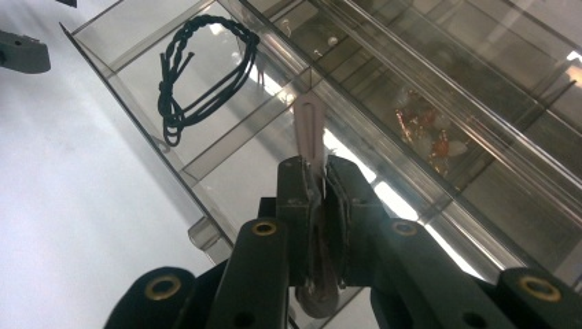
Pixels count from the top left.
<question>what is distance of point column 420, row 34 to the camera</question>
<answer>0.227 metres</answer>
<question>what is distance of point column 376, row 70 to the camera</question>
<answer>0.219 metres</answer>
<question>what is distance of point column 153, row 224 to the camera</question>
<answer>0.191 metres</answer>
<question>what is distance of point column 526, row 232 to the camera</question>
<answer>0.179 metres</answer>
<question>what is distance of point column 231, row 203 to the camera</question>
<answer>0.194 metres</answer>
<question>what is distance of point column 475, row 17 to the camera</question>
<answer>0.231 metres</answer>
